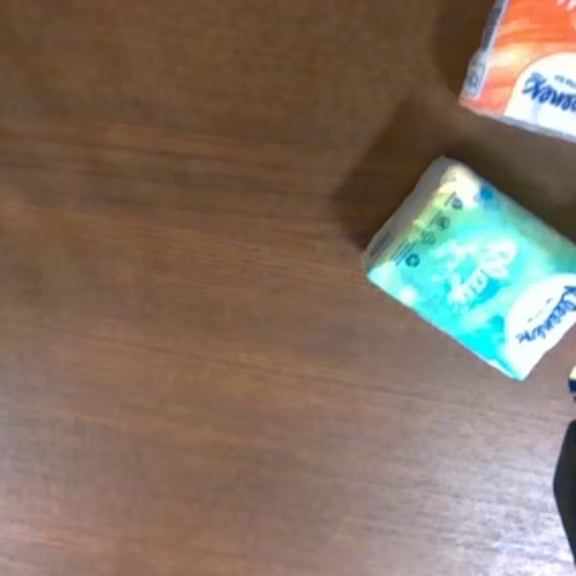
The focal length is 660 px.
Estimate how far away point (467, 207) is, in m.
0.231
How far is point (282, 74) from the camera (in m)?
0.254
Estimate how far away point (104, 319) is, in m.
0.283
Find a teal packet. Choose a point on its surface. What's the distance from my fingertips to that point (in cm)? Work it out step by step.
Where the fingertips would meet: at (233, 462), depth ≈ 9.5 cm
Teal packet: at (465, 258), depth ≈ 23.6 cm
Ahead = object depth - fingertip depth = 23.6 - 9.5 = 14.1 cm
Right of the fingertips ≈ 8.2 cm
Down from the fingertips ≈ -2.3 cm
Total distance = sqrt(ahead^2 + right^2 + down^2) = sqrt(14.1^2 + 8.2^2 + (-2.3)^2) = 16.5 cm
